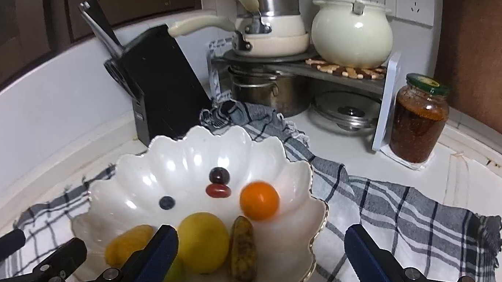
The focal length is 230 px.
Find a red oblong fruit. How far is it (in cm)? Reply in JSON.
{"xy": [218, 190], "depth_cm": 29.3}
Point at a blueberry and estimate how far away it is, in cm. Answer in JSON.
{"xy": [167, 203], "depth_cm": 28.3}
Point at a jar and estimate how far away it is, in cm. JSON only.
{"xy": [418, 120], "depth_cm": 29.4}
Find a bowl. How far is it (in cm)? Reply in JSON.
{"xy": [294, 190], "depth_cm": 25.6}
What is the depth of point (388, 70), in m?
0.264
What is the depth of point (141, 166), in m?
0.297
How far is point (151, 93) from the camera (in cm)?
35.6
